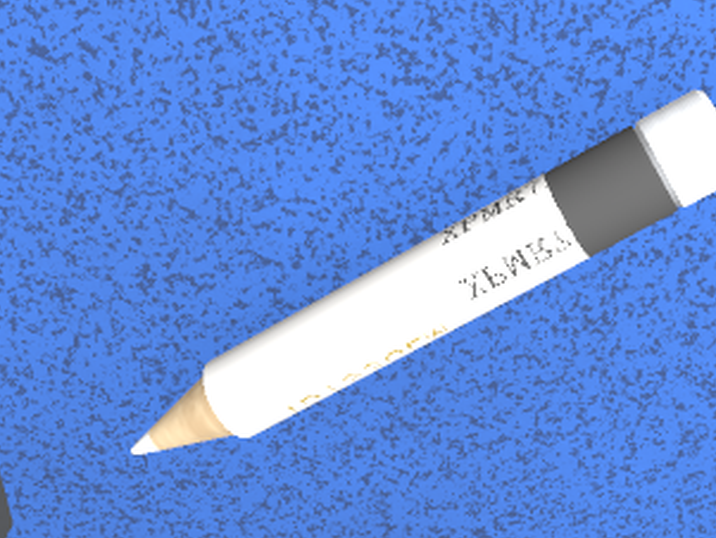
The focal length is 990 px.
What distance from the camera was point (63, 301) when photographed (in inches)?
7.52

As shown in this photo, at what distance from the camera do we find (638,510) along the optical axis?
211mm

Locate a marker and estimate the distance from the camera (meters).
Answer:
(460, 274), 0.167 meters

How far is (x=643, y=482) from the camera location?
207 millimetres

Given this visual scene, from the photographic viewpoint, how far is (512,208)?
0.541ft

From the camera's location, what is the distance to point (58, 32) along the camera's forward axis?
0.544 ft

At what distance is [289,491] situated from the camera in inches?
8.34

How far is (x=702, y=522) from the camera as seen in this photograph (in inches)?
8.34
